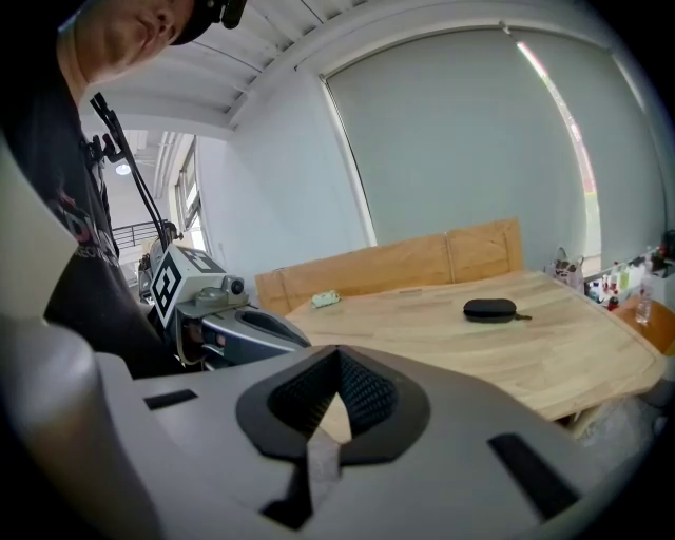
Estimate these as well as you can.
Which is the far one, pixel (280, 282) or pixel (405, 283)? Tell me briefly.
Pixel (280, 282), it's more distant.
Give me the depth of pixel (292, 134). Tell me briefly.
Close to 92.0 centimetres.
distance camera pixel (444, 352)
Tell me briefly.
Approximately 32.6 centimetres.
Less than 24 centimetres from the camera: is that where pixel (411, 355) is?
no
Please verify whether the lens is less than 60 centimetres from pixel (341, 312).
no
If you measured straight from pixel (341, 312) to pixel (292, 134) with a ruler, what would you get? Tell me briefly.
About 123.1 centimetres apart.
